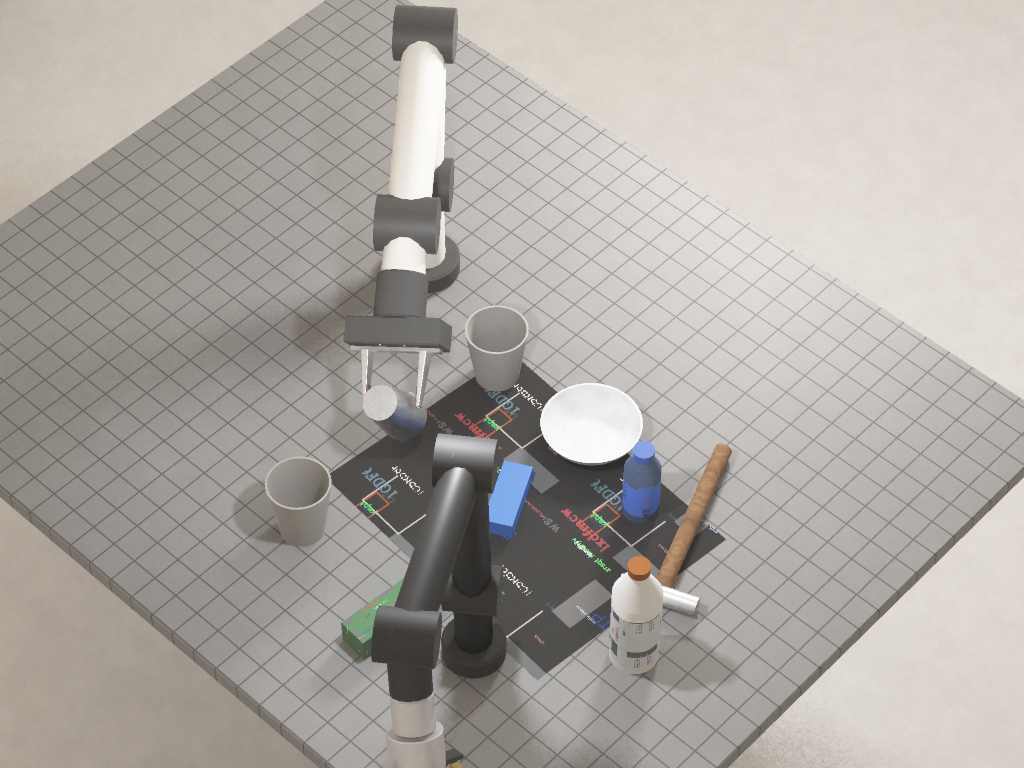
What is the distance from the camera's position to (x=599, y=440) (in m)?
3.668

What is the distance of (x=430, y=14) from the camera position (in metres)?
3.606

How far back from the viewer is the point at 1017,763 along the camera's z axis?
4203 millimetres

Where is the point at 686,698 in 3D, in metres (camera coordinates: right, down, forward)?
(0.230, 0.414, 3.399)

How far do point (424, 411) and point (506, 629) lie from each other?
1.052ft

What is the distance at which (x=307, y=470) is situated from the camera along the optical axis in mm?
3537

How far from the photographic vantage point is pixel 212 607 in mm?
3492

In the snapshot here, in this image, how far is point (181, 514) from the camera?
3591mm

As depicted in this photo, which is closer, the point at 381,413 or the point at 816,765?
the point at 381,413

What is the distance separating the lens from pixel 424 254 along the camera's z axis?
3.525 m

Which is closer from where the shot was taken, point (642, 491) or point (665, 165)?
point (642, 491)

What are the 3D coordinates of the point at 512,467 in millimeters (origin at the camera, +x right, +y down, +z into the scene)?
(1, 117, 3610)

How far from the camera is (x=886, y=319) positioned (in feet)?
12.527

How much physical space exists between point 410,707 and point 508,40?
101.33 inches

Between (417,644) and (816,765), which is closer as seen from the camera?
(417,644)

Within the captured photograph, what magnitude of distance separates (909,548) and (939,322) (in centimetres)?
132.3

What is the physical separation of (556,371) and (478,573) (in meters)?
0.577
